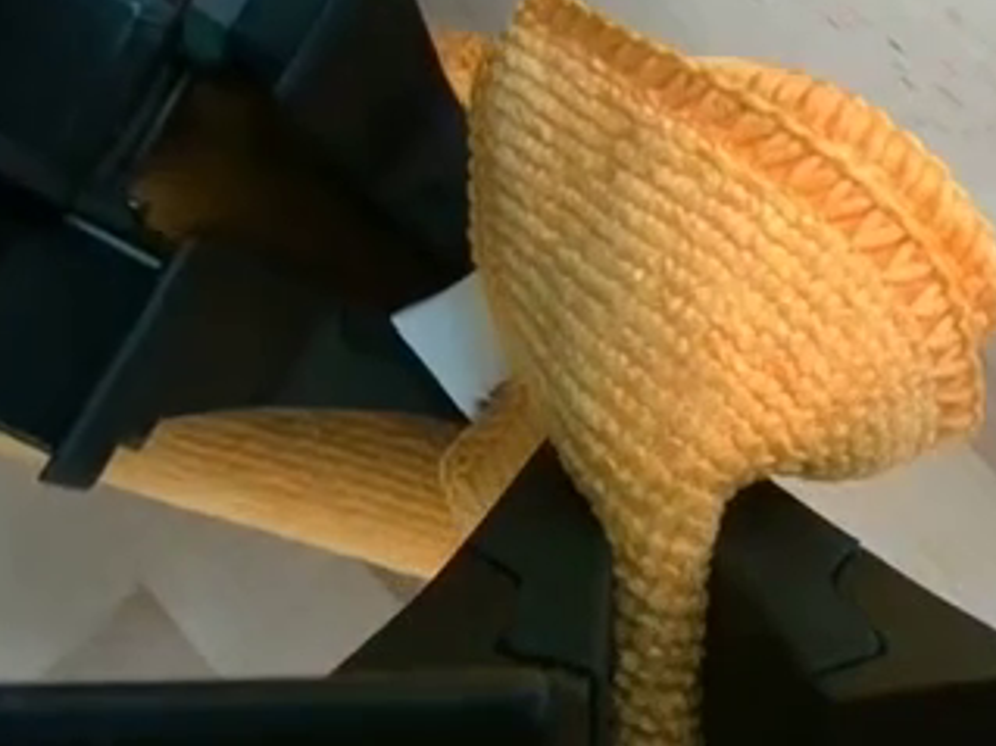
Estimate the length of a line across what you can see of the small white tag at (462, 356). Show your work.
Real size ≈ 1.4 cm
Endpoints: (433, 297), (484, 398)
Size in pixels = sqrt((484 - 433)^2 + (398 - 297)^2) = 113 px
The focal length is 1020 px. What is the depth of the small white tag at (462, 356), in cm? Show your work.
Depth = focal length * real size / size in pixels = 1020 * 1.4 / 113 = 12.6 cm
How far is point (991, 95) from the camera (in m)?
0.155
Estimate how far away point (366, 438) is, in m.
0.138
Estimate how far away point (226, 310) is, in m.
0.110
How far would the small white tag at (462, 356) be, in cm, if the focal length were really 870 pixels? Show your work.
Depth = focal length * real size / size in pixels = 870 * 1.4 / 113 = 10.8 cm
